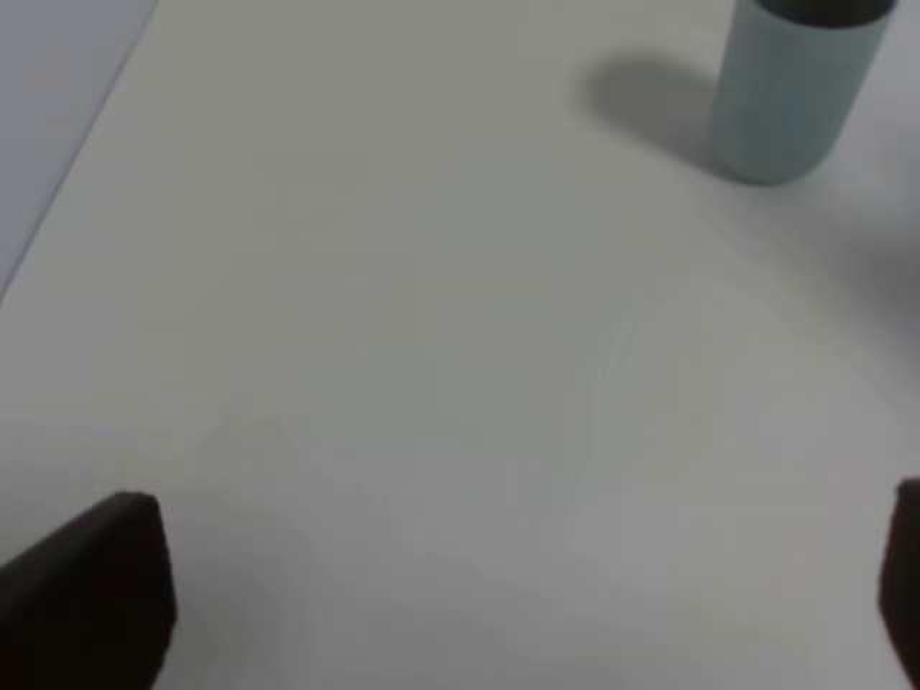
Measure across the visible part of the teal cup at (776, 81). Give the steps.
Real span ≈ 5.8 cm
Opposite edges: (721, 69), (855, 98)
Span in the image = sqrt((855 - 721)^2 + (98 - 69)^2) = 137 px
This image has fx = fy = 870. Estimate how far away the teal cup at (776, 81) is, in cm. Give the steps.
Distance from the camera = focal length * real span / span in the image = 870 * 5.8 / 137 = 36.8 cm
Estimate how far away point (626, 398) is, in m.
0.363
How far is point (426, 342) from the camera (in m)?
0.387
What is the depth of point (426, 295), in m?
0.403
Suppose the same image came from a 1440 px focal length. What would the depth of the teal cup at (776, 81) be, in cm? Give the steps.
Distance from the camera = focal length * real span / span in the image = 1440 * 5.8 / 137 = 61.0 cm
